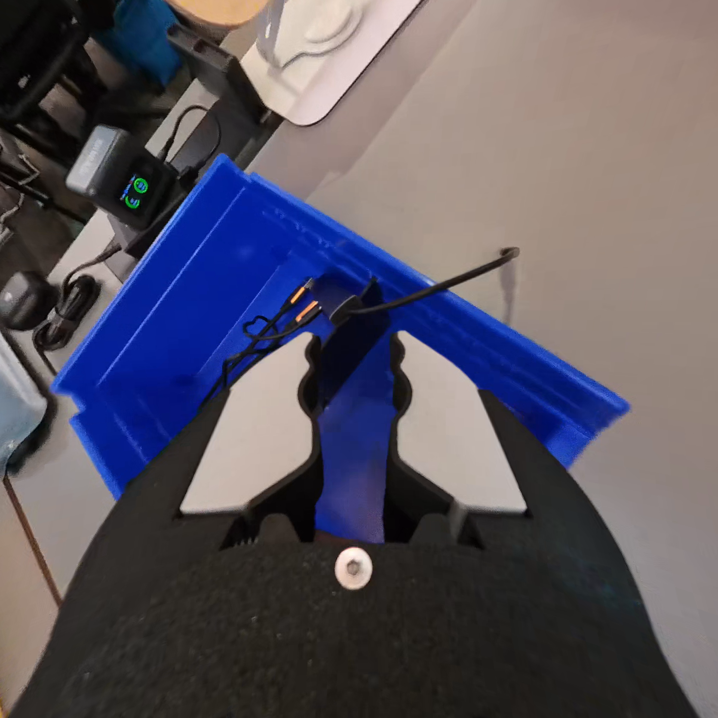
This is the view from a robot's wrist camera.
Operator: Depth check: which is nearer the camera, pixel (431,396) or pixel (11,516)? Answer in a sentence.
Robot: Pixel (431,396) is closer.
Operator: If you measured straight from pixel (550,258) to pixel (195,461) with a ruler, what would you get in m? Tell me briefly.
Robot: Close to 0.267 metres.
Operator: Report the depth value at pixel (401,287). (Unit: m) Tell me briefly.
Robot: Roughly 0.175 metres from the viewpoint.
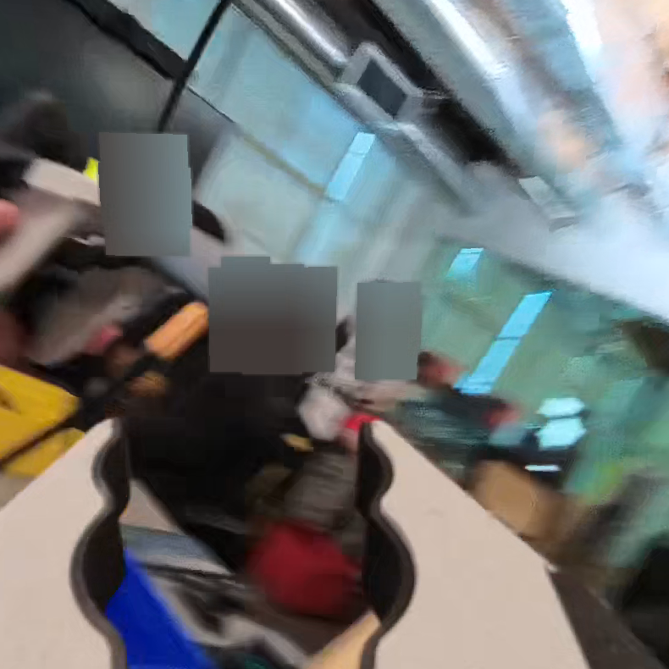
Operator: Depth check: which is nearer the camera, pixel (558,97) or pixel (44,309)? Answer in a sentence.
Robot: Pixel (44,309) is closer.
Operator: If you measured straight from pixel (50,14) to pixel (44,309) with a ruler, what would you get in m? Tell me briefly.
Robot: Close to 3.947 metres.
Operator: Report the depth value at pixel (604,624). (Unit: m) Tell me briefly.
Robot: Roughly 0.082 metres from the viewpoint.
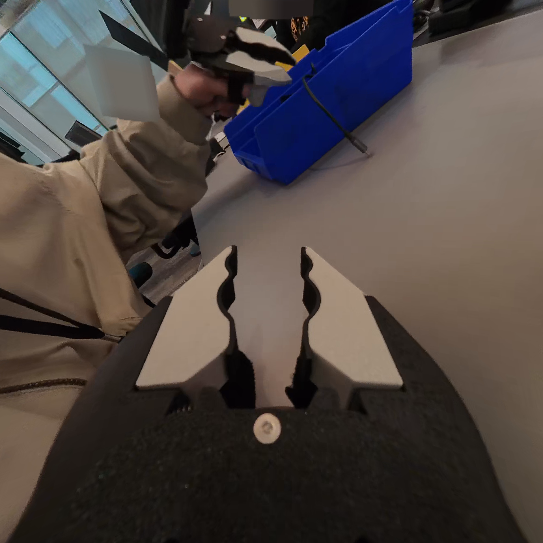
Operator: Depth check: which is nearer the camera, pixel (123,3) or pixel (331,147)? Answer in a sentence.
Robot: Pixel (331,147) is closer.
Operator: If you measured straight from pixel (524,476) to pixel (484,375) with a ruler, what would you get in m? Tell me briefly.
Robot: Close to 0.041 metres.
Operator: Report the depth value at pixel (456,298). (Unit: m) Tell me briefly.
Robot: Roughly 0.151 metres from the viewpoint.
